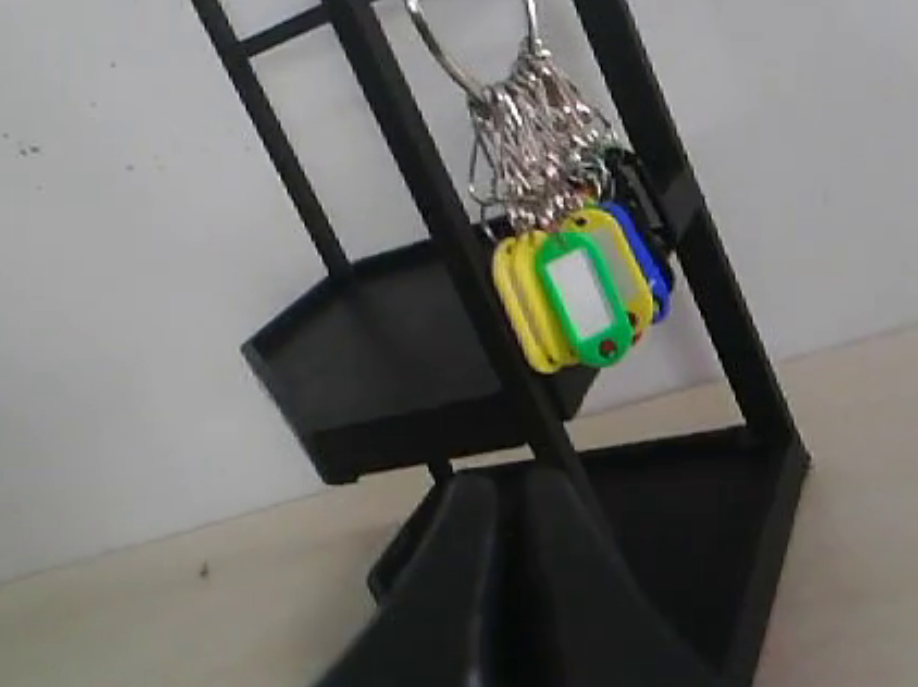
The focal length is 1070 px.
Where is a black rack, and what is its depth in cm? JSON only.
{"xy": [370, 392], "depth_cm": 42.1}
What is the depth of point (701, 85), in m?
0.651
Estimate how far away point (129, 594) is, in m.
0.811
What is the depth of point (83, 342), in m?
0.823
